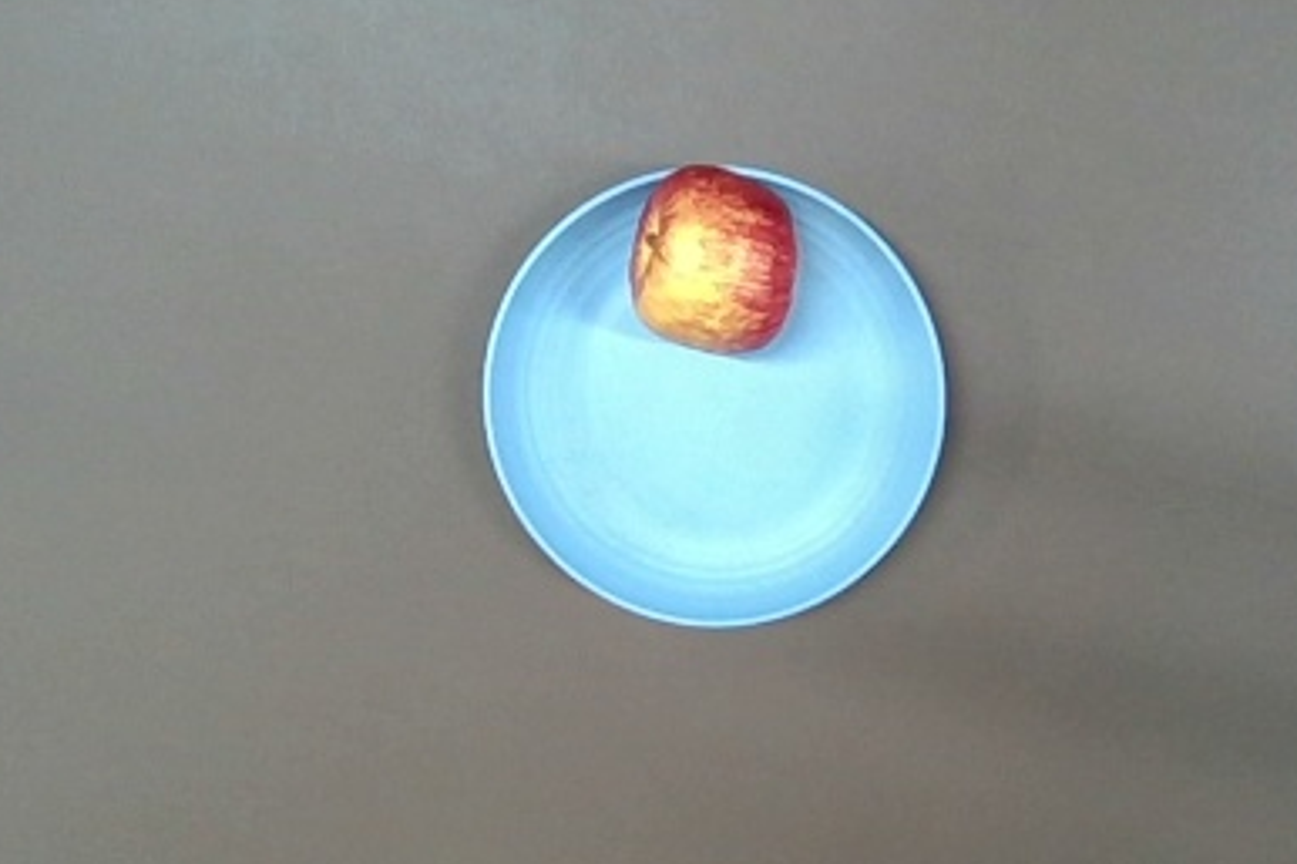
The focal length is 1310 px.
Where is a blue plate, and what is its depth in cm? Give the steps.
Location: (707, 499)
Edges: (485, 398), (942, 398)
Size in the image = 942 − 485 = 457 px
Physical size ≈ 20.2 cm
Distance from the camera = focal length × physical size / size in the image = 1310 × 20.2 / 457 = 57.9 cm
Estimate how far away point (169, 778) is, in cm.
64.1
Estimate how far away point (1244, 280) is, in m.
0.572
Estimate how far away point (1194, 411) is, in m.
0.585
